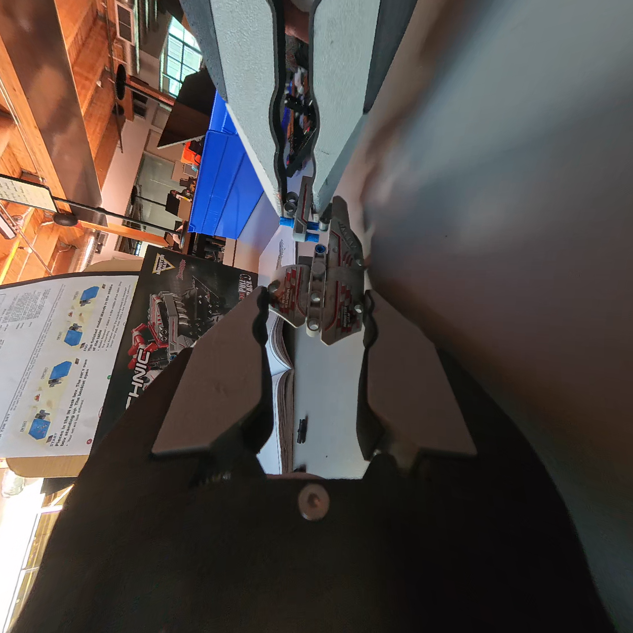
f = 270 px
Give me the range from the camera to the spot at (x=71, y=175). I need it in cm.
475.2 centimetres
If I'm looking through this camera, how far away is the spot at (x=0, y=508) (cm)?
414.8 centimetres
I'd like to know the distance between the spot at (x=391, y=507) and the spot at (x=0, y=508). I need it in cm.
707.6 centimetres
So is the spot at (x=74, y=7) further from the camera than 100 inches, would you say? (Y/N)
Y
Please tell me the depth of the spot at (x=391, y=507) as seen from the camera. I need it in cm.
4.9 centimetres
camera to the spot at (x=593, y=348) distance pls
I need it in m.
0.071 metres
